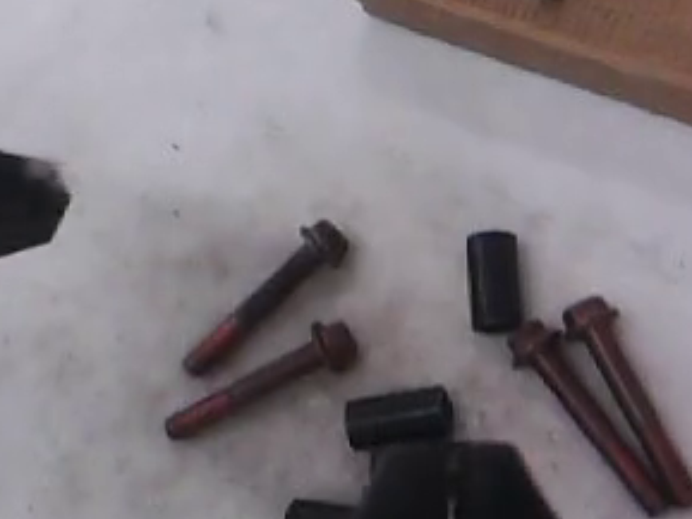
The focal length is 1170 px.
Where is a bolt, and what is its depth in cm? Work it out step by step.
Location: (334, 345)
Edge pixels: (170, 417), (352, 338)
Size in pixels = √((352 − 170)² + (417 − 338)²) = 198 px
Actual size ≈ 7.4 cm
Distance from the camera = focal length × actual size / size in pixels = 1170 × 7.4 / 198 = 43.7 cm
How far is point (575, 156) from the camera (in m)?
0.435
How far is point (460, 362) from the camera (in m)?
0.419
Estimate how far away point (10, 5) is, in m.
0.517
